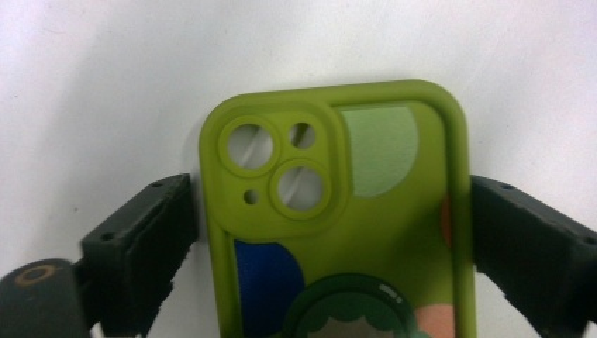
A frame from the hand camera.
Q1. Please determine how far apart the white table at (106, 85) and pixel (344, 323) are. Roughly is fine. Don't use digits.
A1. Eleven centimetres.

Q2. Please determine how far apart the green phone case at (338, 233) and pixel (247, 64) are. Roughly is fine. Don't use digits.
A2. Six centimetres.

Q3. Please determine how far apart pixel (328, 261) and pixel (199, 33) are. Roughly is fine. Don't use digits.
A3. Eight centimetres.

